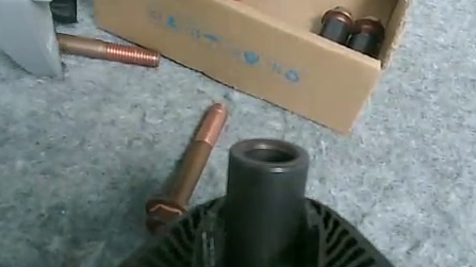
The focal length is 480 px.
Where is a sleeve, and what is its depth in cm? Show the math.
Location: (259, 184)
Edge pixels: (221, 217), (301, 224)
Apparent size = √((301 - 221)² + (224 - 217)²) = 80 px
Actual size ≈ 2.0 cm
Depth = focal length × actual size / apparent size = 480 × 2.0 / 80 = 12.0 cm
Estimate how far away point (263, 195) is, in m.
0.11
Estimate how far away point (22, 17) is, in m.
0.20
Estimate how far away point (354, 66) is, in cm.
22.0
